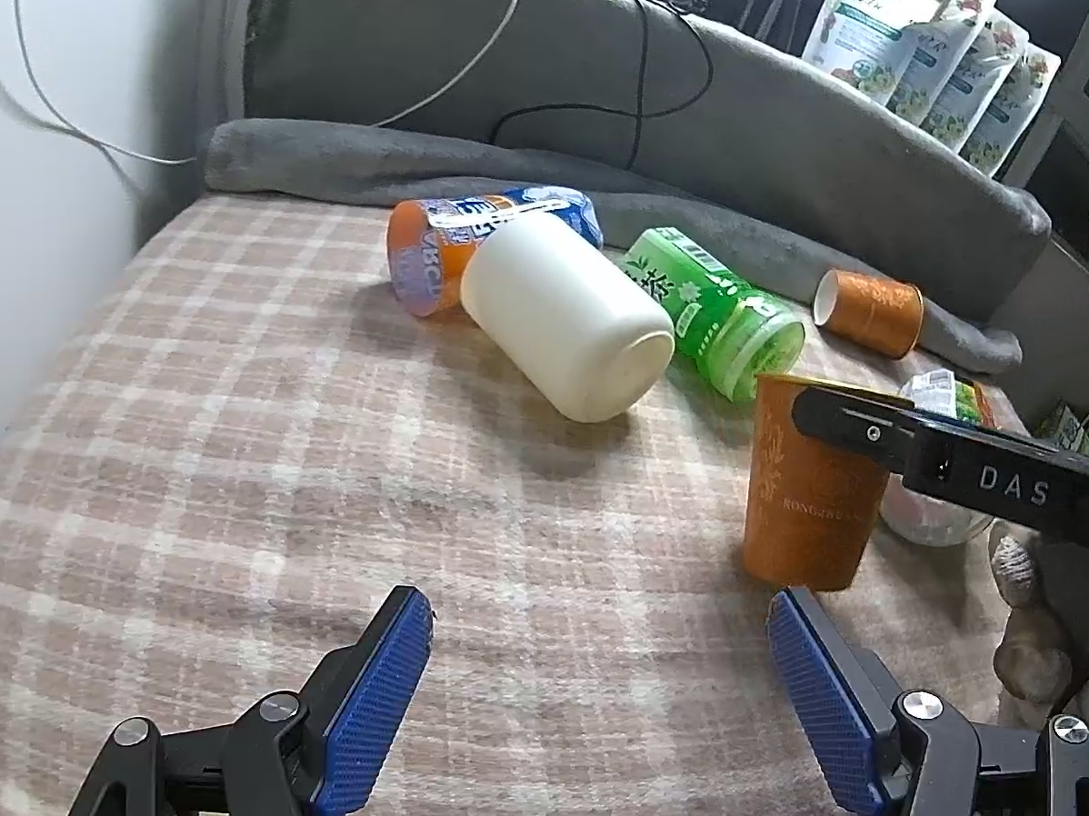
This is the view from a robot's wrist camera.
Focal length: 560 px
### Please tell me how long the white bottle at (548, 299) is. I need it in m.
0.109 m

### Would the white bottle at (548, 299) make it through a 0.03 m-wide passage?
No

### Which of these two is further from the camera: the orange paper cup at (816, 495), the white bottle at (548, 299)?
The white bottle

